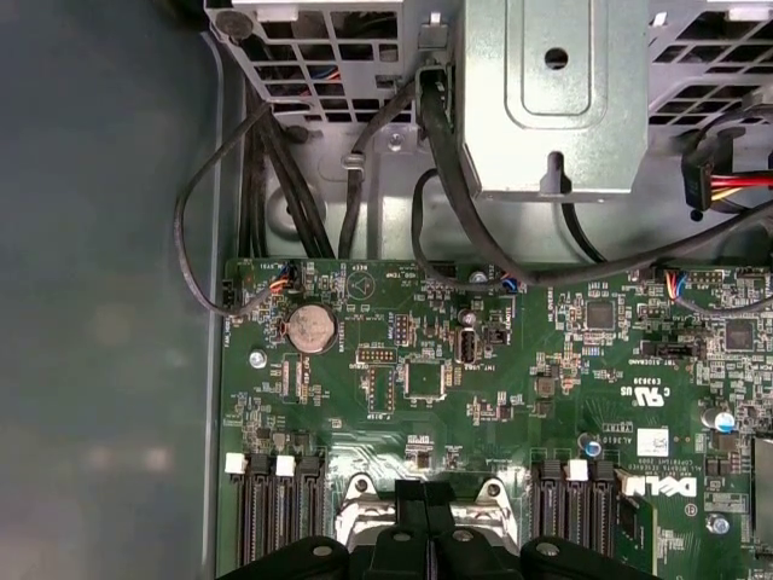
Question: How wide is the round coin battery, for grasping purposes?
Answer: 2.1 cm

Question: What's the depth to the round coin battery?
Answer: 20.1 cm

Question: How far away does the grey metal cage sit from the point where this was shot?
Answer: 12.4 cm

